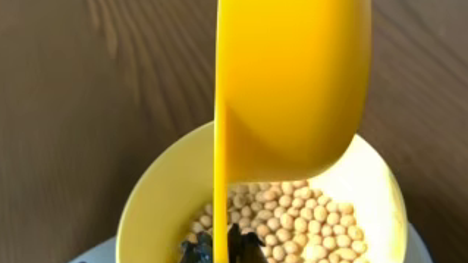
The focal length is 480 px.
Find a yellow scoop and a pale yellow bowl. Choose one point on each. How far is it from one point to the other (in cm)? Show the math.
Yellow scoop: pixel (295, 3), depth ≈ 9.2 cm
Pale yellow bowl: pixel (172, 193), depth ≈ 23.6 cm
Difference across the image ≈ 7.1 cm
Depth difference = 23.6 − 9.2 = 14.4 cm
Total distance = √(difference across the image² + depth difference²) = √(7.1² + 14.4²) = 16.1 cm
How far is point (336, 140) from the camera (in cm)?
10.1
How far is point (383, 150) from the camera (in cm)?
29.8
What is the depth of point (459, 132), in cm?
29.3
